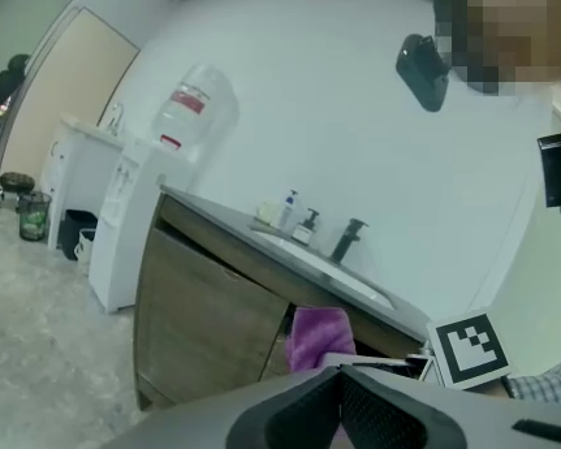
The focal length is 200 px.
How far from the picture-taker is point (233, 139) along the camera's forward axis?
1.032m

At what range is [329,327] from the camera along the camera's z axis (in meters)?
0.200

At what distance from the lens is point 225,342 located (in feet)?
1.211

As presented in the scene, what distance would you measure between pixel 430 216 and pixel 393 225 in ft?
0.528

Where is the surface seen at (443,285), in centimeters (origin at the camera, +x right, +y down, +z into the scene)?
(64.5, 22.5, 58.5)

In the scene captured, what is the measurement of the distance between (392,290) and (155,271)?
78.9cm

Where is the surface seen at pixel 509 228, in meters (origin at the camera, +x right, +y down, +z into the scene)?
(0.971, -0.046, 0.503)

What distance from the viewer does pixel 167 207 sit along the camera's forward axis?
454mm

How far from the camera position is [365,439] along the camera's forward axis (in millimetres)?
52

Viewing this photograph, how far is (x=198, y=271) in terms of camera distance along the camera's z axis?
40.5 cm

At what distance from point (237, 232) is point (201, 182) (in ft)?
2.634

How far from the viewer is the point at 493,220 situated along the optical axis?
1.770 ft

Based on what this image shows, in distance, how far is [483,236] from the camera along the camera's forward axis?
1.803 ft

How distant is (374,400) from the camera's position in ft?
0.174

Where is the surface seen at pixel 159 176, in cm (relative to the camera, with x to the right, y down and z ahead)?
(-58.1, -24.3, 93.4)

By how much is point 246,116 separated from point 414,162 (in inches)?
33.28

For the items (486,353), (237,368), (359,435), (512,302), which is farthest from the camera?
(512,302)

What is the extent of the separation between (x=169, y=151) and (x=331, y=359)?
109.2 centimetres

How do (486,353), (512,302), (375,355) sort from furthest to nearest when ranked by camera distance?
(512,302) > (375,355) > (486,353)

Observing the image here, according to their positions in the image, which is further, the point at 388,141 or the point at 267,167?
the point at 267,167

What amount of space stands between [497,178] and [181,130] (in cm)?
149.6

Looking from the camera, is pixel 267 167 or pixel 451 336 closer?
pixel 451 336

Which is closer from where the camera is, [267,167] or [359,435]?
[359,435]
